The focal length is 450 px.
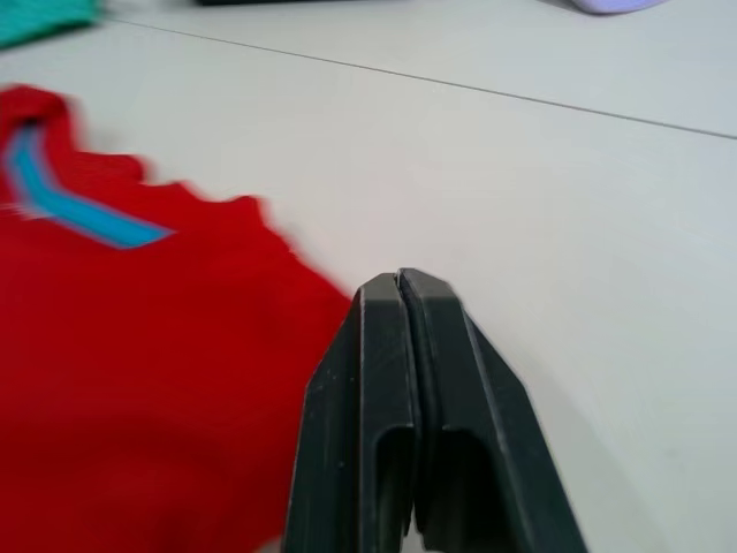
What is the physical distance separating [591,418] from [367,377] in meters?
0.07

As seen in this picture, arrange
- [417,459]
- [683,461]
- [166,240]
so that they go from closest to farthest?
[417,459], [683,461], [166,240]

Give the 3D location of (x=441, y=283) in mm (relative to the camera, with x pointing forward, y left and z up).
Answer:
(84, -13, -2)

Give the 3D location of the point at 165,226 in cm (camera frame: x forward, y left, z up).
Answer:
(15.9, 7.2, 1.7)

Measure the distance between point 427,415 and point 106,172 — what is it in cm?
18.3

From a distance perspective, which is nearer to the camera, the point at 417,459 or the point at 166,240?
the point at 417,459

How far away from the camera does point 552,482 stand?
0.05m

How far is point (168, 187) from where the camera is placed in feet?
0.58

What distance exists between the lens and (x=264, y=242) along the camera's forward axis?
0.15m

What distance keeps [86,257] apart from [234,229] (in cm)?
5.1

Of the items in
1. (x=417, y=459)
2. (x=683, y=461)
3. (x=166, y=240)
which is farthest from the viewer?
(x=166, y=240)

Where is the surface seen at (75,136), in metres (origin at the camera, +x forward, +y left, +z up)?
(0.204, 0.135, 0.063)

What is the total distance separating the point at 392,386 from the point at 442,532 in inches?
0.89

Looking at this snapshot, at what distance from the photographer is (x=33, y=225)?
0.17 metres

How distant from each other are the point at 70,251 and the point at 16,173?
2.57 inches

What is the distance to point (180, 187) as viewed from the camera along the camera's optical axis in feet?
0.58

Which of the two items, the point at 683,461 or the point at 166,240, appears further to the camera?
the point at 166,240

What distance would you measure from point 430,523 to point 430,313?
0.099 feet

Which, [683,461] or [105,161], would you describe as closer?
[683,461]

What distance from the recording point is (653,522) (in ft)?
0.29

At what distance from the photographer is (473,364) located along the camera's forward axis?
0.06m

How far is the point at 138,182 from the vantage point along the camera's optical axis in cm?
18.3

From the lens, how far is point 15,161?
0.629 feet
